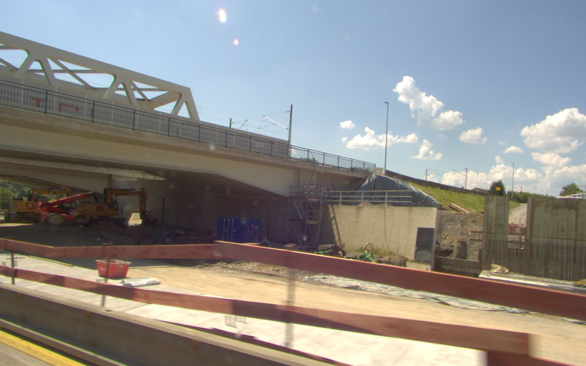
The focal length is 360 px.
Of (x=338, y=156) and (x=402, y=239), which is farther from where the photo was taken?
(x=338, y=156)

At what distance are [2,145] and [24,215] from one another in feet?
92.2

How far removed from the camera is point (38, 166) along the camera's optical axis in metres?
45.3

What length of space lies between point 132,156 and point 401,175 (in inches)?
1306

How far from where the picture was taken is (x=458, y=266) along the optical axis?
2604 cm

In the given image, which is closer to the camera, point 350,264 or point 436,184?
point 350,264

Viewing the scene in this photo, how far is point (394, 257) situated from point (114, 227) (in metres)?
24.4

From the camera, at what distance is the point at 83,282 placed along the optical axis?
33.4ft

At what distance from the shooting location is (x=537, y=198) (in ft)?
78.4

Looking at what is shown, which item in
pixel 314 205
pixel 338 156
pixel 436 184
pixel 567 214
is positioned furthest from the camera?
pixel 436 184

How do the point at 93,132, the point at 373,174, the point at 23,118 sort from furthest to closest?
the point at 373,174 → the point at 93,132 → the point at 23,118

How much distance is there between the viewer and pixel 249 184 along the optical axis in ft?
101

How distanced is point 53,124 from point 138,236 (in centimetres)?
1551

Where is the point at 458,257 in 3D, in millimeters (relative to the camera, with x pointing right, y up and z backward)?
(12421, -5399, -27036)

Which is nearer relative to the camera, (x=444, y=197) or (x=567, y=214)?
(x=567, y=214)

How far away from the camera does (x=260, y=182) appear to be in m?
32.1

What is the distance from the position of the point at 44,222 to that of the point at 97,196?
8.11 m

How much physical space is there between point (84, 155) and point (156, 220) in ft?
67.8

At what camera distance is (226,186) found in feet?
112

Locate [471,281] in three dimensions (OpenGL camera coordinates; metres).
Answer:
(12.71, -6.73, -25.50)

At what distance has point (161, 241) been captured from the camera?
3161 centimetres

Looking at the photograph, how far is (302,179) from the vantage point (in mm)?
35042

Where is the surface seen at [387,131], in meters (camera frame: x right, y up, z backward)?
(11.38, 5.98, -44.07)
